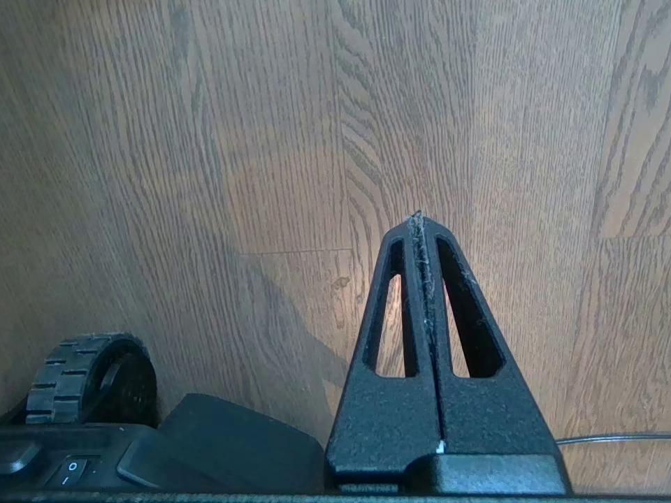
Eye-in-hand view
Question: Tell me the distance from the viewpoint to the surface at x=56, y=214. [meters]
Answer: The camera is 0.505 meters from the surface at x=56, y=214.

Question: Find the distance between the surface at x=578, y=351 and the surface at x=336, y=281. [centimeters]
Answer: Roughly 28.6 centimeters.

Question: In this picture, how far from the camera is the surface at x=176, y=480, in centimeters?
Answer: Roughly 36.5 centimeters from the viewpoint.

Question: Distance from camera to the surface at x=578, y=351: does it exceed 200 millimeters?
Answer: yep

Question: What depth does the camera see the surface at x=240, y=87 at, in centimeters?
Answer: Estimated at 42.8 centimeters.

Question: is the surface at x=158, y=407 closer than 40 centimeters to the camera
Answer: nope

